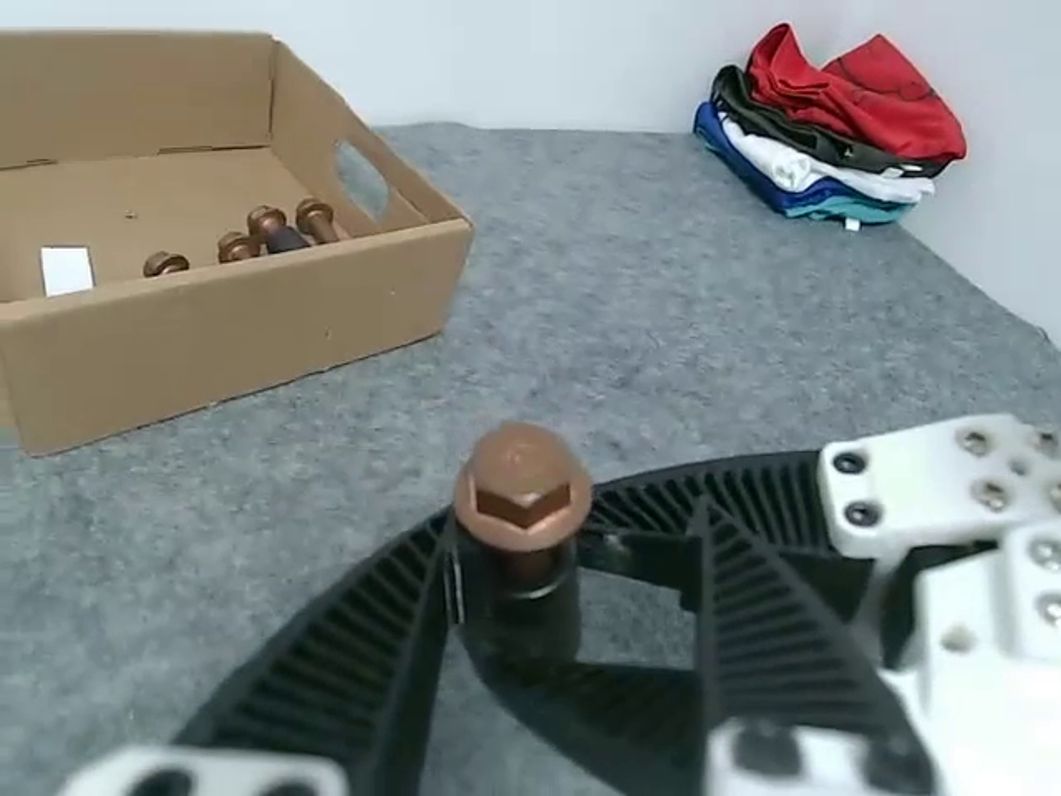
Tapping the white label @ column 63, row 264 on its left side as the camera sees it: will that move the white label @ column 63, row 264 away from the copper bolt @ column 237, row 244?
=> No.
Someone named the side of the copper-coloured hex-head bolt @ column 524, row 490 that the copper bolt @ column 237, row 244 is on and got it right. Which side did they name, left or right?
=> Left.
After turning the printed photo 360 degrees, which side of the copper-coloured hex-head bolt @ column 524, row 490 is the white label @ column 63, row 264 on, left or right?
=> Left.
